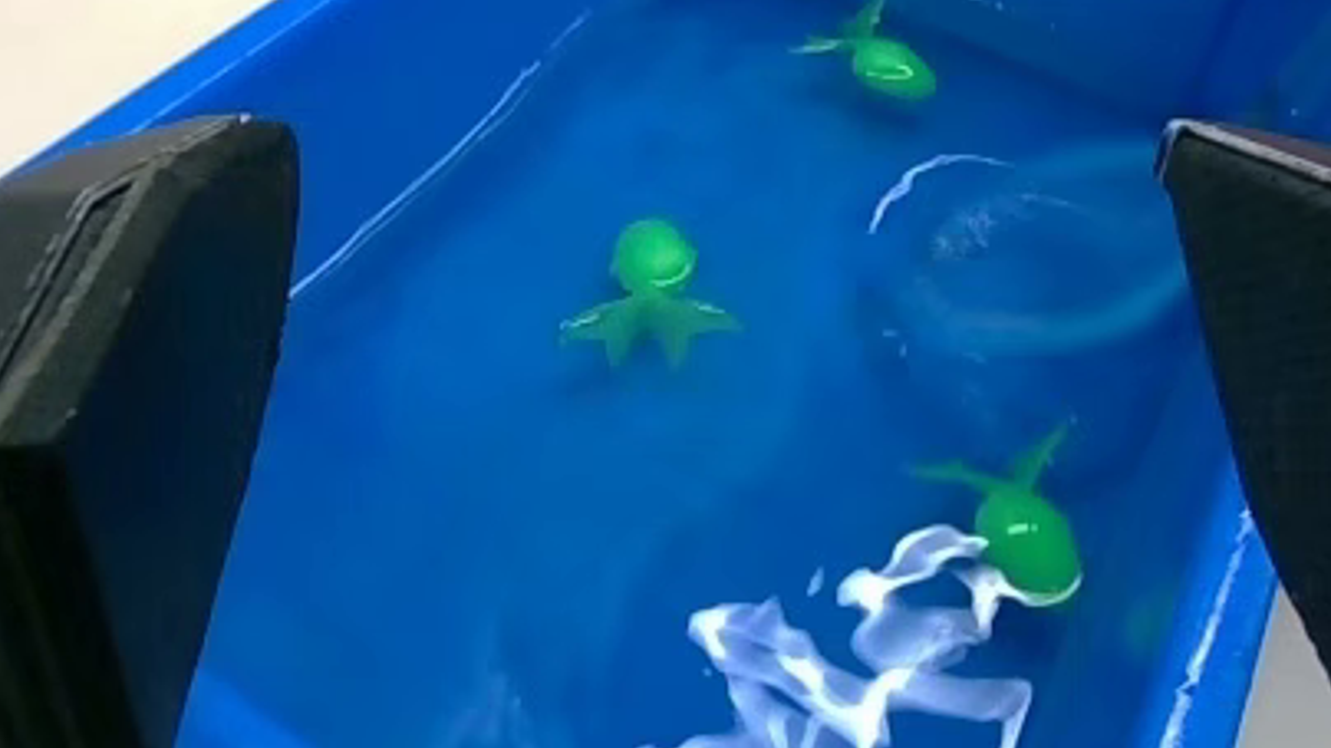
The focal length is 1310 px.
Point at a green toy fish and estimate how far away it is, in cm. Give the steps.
Location: (657, 265)
Edge pixels: (574, 342), (695, 268)
Apparent size = √((695 − 574)² + (342 − 268)²) = 142 px
True size ≈ 3.1 cm
Distance from the camera = focal length × true size ÷ apparent size = 1310 × 3.1 ÷ 142 = 28.6 cm
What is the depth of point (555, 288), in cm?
28.1
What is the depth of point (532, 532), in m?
0.242
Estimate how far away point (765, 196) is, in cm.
31.1
